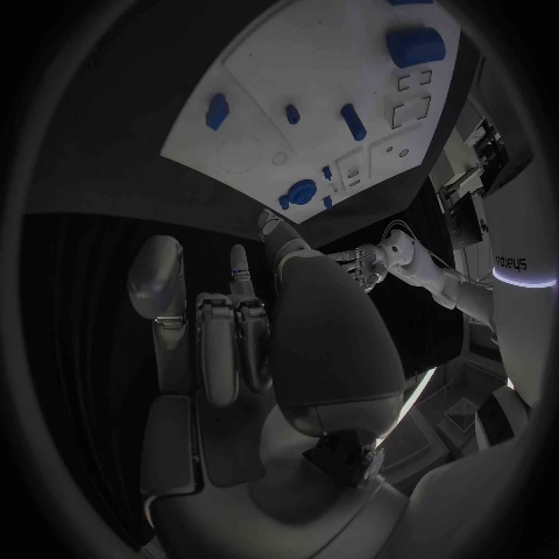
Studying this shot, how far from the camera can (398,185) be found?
14.04 inches

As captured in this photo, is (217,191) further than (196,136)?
Yes

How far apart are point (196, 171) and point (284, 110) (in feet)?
0.463

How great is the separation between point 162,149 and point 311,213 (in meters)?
0.371

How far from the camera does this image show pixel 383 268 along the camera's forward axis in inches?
13.53

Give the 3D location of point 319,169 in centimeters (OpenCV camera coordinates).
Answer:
(8.2, -16.1, 25.6)

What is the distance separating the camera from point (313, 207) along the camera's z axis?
39.3cm

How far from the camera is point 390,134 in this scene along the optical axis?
7.18 inches

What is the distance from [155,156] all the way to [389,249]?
517mm

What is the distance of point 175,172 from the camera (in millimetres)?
178

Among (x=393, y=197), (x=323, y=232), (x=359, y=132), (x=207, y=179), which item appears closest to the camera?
(x=359, y=132)

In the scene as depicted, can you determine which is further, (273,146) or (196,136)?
(273,146)

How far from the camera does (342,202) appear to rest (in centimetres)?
39.9

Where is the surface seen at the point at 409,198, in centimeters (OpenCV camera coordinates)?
(53.3, -25.5, 45.7)

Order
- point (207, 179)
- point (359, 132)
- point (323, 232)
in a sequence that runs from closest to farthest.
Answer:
point (359, 132) → point (207, 179) → point (323, 232)

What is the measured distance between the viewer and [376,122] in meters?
0.164

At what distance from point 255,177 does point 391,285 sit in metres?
1.226

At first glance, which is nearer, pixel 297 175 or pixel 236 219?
pixel 297 175

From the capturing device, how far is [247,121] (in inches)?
5.75

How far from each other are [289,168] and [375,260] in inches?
11.56

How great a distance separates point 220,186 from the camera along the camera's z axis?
240 mm

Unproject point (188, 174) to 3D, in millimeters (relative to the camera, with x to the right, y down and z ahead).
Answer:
(-128, -123, 190)

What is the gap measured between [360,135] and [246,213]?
260 mm
